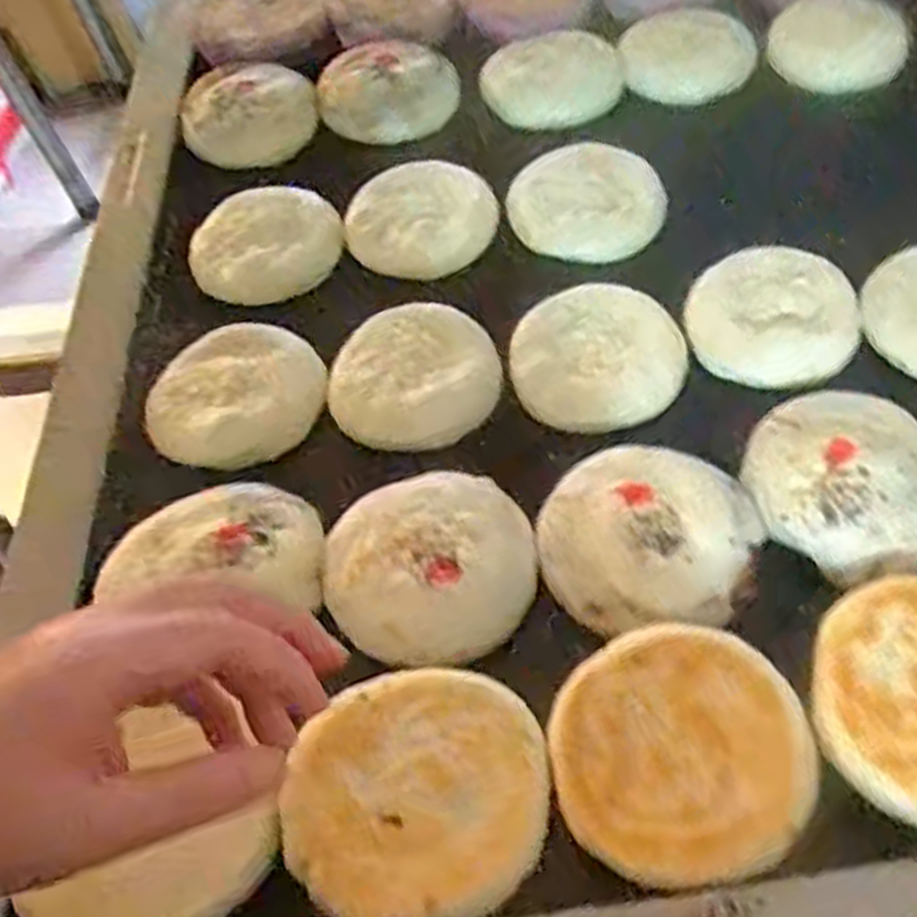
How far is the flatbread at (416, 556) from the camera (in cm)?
46.9
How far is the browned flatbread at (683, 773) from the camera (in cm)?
39.9
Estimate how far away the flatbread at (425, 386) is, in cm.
55.1
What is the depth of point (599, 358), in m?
0.542
